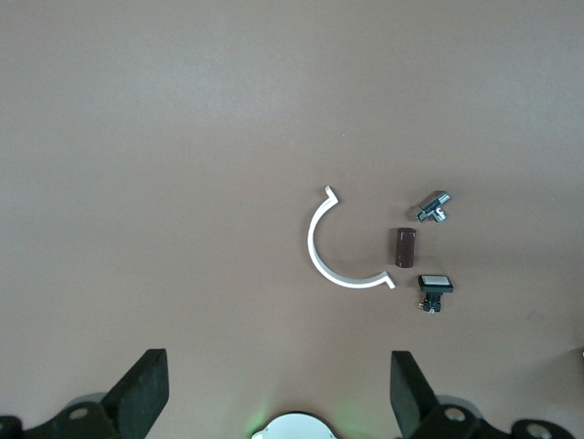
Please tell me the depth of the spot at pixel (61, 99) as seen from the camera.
0.629m
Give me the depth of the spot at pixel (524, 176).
0.576m
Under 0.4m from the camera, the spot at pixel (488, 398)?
nope
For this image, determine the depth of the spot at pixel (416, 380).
0.122m
